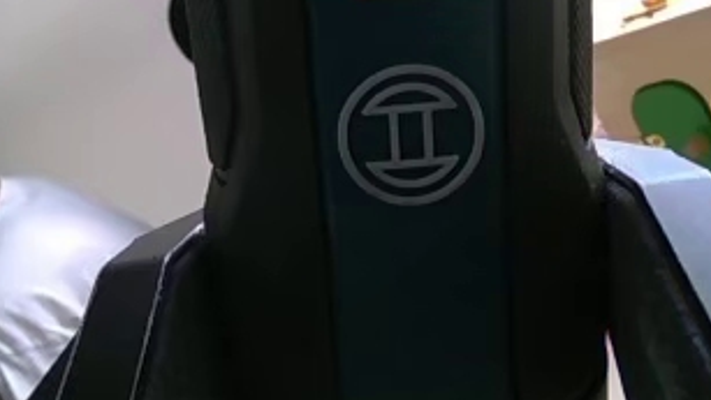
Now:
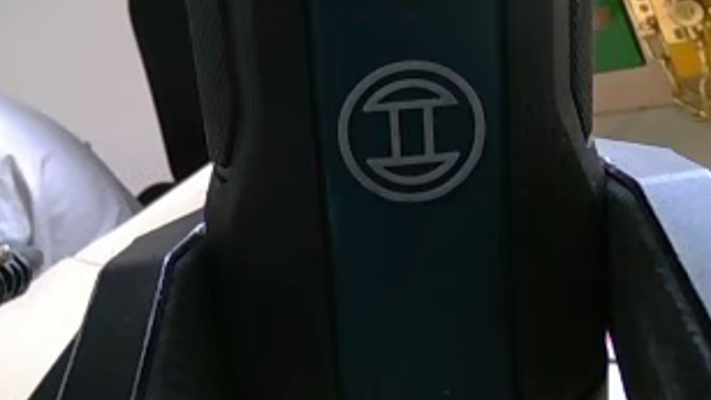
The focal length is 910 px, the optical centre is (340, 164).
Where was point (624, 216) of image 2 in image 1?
on the gripper
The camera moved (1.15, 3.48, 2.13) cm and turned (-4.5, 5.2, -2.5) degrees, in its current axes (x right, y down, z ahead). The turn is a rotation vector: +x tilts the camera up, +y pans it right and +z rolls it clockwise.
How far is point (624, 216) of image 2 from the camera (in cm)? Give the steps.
Match in image 1: it moves with the camera, so can't triangulate
Depth ≈ 7.8 cm
